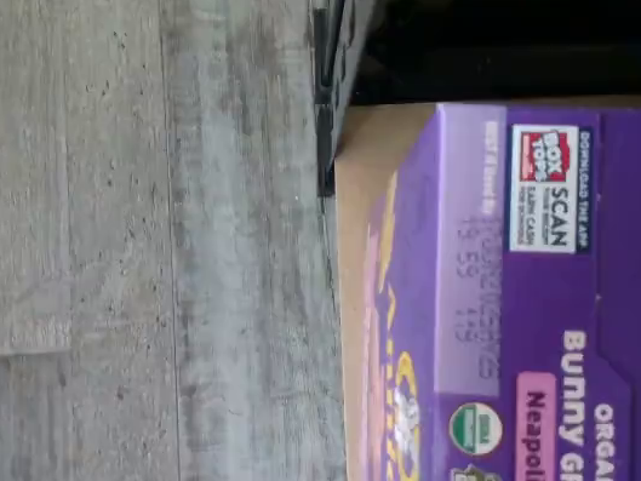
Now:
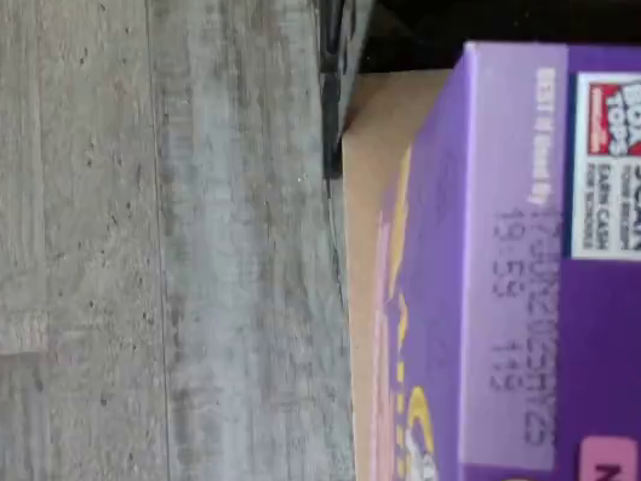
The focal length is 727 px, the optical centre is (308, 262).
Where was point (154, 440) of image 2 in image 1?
[166, 430]
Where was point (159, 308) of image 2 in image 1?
[171, 312]
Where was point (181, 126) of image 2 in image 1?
[191, 150]
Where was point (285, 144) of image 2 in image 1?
[284, 166]
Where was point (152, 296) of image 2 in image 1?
[164, 301]
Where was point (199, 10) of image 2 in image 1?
[207, 48]
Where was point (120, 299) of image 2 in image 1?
[136, 304]
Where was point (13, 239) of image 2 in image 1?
[41, 250]
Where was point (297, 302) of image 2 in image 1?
[294, 307]
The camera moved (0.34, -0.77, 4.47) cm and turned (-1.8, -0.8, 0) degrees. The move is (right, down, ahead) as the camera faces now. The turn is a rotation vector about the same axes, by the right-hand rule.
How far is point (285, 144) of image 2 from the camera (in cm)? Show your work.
Same point in image 1: (284, 166)
Lens distortion: small
Without the rotation = (284, 166) rotated by (1.8, 0.8, 0) degrees = (294, 143)
Disparity in x = 294 - 285 = 9 px, too small to triangulate
Depth ≈ 37.4 cm
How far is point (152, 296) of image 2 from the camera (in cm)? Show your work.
Same point in image 1: (164, 301)
Lens distortion: small
Without the rotation = (164, 301) rotated by (1.8, 0.8, 0) degrees = (175, 278)
Disparity in x = 175 - 152 = 23 px
Pixels from centre = 175 - 308 = -133 px
Depth = (focal length × move right - pixels from centre × move ahead) / disparity = (727 × 0.34 - (-133) × 4.47) / 23 = (247.18 - (-594.51)) / 23 = 841.69 / 23 = 36.6 cm
